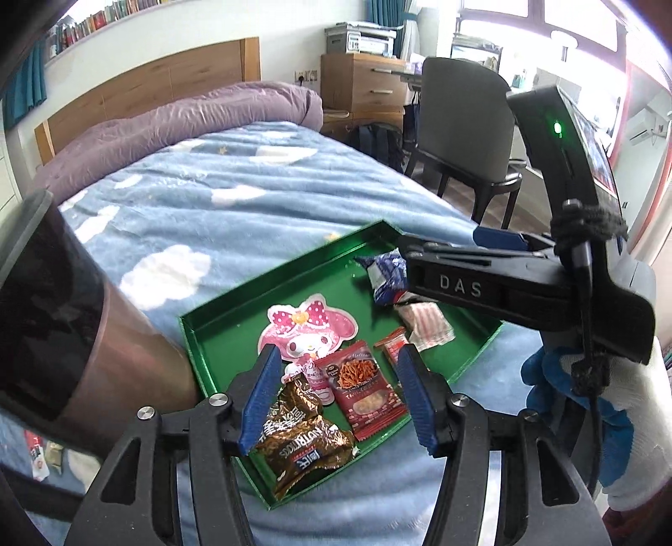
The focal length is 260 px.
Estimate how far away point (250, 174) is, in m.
0.526
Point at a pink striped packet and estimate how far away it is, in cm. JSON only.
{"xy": [429, 326], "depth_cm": 25.9}
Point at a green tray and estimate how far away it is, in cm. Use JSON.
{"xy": [200, 356], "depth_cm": 25.1}
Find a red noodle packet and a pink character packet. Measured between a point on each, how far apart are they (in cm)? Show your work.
Red noodle packet: pixel (364, 389), depth ≈ 22.6 cm
Pink character packet: pixel (303, 332), depth ≈ 26.8 cm
Offset in the image plane ≈ 7.8 cm
Depth offset = 26.8 - 22.6 = 4.2 cm
Straight-line distance = sqrt(offset in the image plane^2 + depth offset^2) = sqrt(7.8^2 + 4.2^2) = 8.9 cm
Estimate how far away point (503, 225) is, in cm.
113.8
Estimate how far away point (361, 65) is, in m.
1.142
